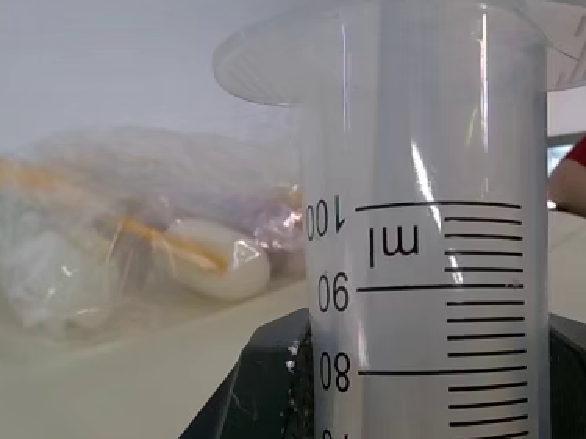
The distance separating the syringe barrel at (433, 371) and pixel (2, 203) is roughly 445mm.
The Euclidean distance from pixel (110, 182) to pixel (368, 152) measures 405mm.
In camera coordinates, the syringe barrel at (433, 371) has a depth of 73mm.
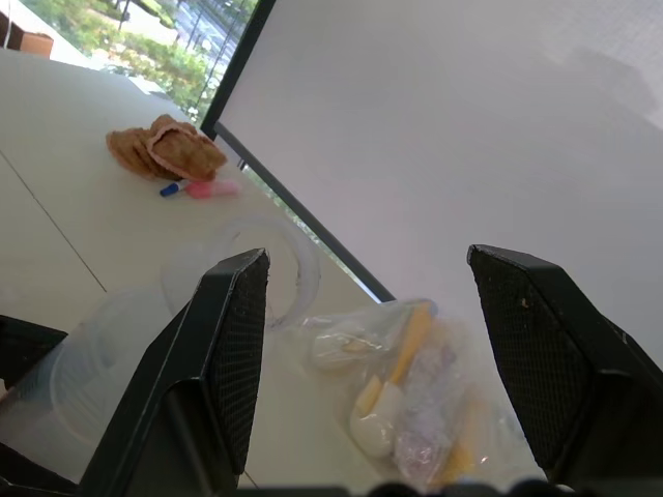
The distance separating pixel (252, 309) and pixel (420, 408) is roughly 384mm.
The Euclidean distance from pixel (85, 255) to pixel (285, 29) measures 605mm.
In camera coordinates, pixel (85, 255) has a depth of 434mm.
